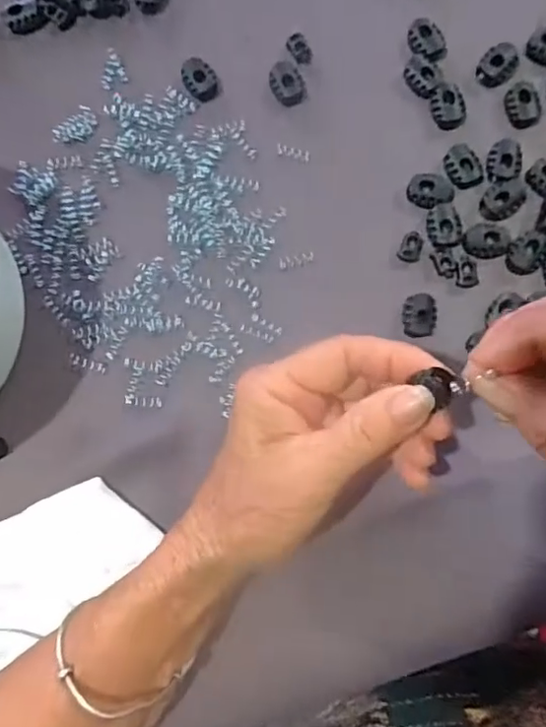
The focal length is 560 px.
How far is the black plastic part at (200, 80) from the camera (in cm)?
31.0
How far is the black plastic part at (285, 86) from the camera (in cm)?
30.8
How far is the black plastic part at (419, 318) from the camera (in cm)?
29.0
